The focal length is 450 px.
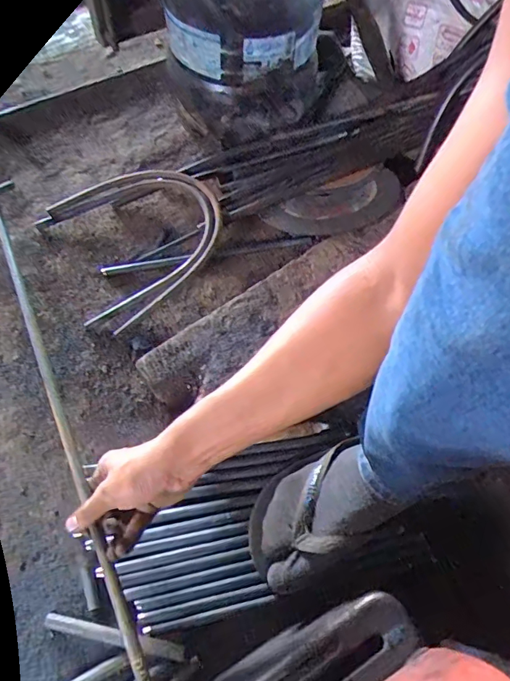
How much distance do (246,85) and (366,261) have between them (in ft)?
1.392

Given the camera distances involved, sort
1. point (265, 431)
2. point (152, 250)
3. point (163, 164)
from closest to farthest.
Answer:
1. point (265, 431)
2. point (152, 250)
3. point (163, 164)

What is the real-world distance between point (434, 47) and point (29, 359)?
822 mm

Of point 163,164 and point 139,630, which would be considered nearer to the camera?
point 139,630

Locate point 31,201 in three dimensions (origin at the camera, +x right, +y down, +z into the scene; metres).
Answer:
(-0.358, -0.223, 0.713)

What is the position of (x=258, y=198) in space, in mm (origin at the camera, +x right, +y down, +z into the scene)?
(5, -216, 680)

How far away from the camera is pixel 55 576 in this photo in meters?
0.459

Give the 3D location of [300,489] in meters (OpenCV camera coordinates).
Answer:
(0.048, 0.155, 0.463)

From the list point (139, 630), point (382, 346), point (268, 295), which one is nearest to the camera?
point (382, 346)

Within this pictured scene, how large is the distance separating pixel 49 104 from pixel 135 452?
2.459 feet

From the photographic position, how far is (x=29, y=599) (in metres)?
0.447

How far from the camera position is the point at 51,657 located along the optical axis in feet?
1.389

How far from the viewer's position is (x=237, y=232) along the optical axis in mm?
666

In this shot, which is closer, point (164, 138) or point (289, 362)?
point (289, 362)

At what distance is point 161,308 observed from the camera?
0.611 metres

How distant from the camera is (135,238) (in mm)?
677

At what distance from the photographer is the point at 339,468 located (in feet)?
1.516

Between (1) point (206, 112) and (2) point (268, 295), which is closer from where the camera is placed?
(2) point (268, 295)

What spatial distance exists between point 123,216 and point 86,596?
0.520 metres

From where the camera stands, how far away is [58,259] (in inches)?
25.83

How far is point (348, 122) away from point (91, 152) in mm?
436

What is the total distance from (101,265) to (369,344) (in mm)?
451

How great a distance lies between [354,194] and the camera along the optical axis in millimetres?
652
